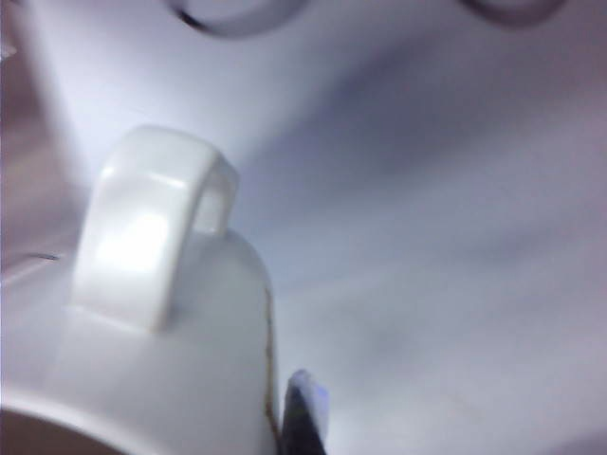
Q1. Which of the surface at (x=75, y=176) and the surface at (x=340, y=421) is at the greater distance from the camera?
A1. It would be the surface at (x=75, y=176).

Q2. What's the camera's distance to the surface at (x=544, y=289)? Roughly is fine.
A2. Approximately 0.21 meters.

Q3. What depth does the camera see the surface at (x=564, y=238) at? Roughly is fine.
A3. The depth is 0.22 meters.

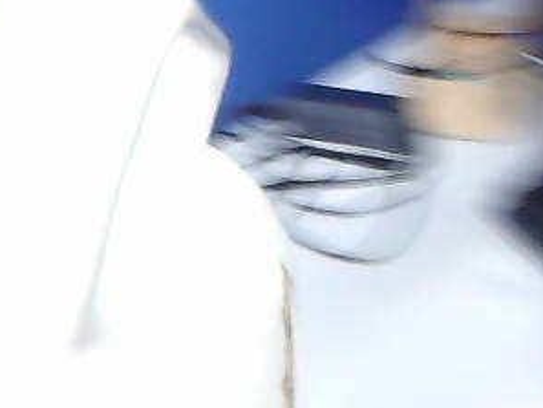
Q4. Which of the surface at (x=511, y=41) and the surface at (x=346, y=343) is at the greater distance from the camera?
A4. It would be the surface at (x=511, y=41).

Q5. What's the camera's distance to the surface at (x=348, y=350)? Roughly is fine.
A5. Approximately 0.57 meters.

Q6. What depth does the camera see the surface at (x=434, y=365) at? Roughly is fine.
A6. The depth is 0.55 meters.

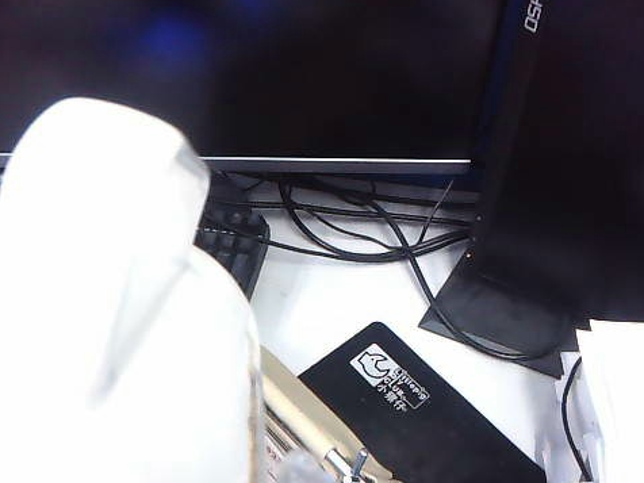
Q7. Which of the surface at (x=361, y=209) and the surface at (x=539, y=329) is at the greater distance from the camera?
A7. It would be the surface at (x=361, y=209).

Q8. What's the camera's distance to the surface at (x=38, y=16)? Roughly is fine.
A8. Approximately 0.46 meters.

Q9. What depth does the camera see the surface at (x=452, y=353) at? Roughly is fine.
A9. The depth is 0.60 meters.

